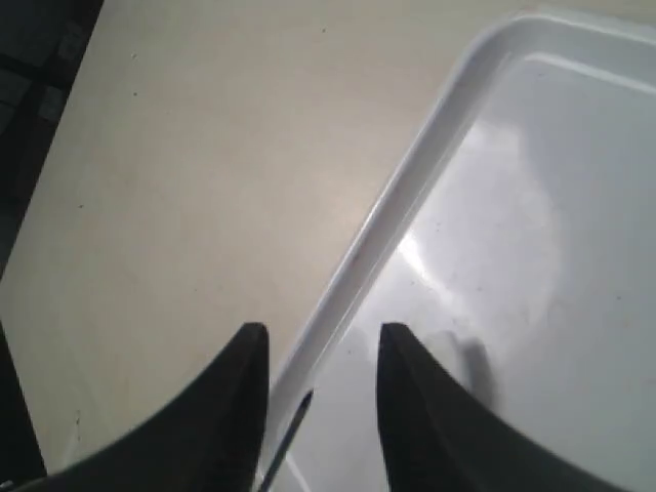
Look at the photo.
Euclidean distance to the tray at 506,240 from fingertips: 112 millimetres
